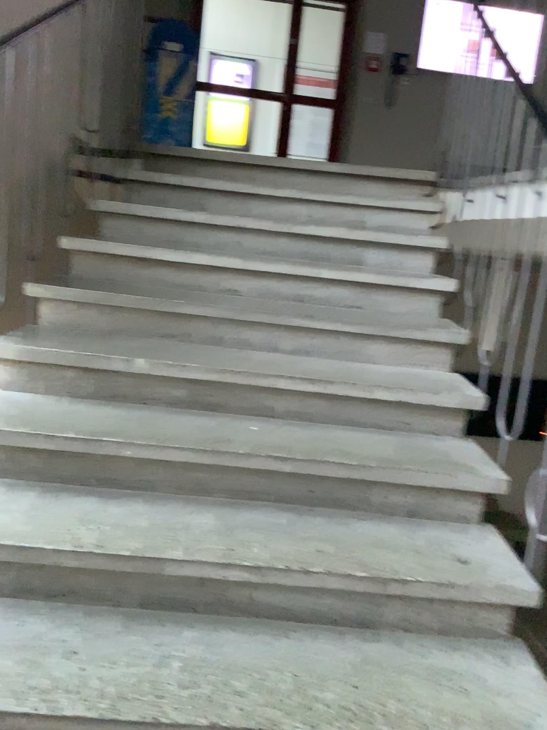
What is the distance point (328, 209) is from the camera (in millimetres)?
3066

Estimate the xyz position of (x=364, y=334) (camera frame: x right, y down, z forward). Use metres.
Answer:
(0.34, -0.11, 2.34)

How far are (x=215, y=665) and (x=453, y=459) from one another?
2.88ft

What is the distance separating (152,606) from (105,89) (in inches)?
152

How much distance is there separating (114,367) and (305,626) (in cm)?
99

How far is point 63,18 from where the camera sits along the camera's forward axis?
3.38 metres

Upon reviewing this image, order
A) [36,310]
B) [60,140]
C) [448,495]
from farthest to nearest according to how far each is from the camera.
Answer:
[60,140]
[36,310]
[448,495]

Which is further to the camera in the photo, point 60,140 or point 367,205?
point 60,140

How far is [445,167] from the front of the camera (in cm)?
341

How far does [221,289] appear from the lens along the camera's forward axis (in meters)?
2.50

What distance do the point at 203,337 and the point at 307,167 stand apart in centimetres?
136

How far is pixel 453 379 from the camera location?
6.96ft

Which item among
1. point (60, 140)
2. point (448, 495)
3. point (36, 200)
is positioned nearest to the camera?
point (448, 495)

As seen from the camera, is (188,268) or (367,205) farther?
(367,205)

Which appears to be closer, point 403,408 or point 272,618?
point 272,618

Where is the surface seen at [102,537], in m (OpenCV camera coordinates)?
(-0.41, 0.42, 1.54)

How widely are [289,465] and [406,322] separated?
86 cm

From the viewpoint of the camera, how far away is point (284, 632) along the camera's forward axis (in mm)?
1506

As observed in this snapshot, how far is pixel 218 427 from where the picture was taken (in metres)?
1.92

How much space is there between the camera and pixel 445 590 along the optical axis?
150 centimetres

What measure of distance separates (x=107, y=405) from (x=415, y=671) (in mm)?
1134

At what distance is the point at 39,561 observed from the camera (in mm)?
1504

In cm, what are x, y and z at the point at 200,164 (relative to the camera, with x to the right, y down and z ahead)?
(-38, -104, 328)
